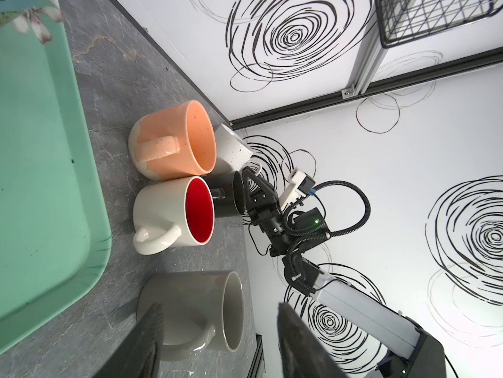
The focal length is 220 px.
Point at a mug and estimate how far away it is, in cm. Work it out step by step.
Pixel: (198, 298)
Endpoints: (187, 272), (193, 355)
Size in the image = sqrt((193 - 187)^2 + (355 - 272)^2) = 83 px
Actual size ≈ 8.6 cm
Depth = focal length * actual size / size in the image = 220 * 8.6 / 83 = 22.8 cm
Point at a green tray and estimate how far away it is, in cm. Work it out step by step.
Pixel: (11, 258)
Endpoints: (13, 29), (13, 344)
Size in the image = 344 - 29 = 315 px
Actual size ≈ 22.1 cm
Depth = focal length * actual size / size in the image = 220 * 22.1 / 315 = 15.4 cm
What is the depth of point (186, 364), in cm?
34.4
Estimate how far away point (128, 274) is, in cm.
25.7
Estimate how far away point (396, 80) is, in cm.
64.8
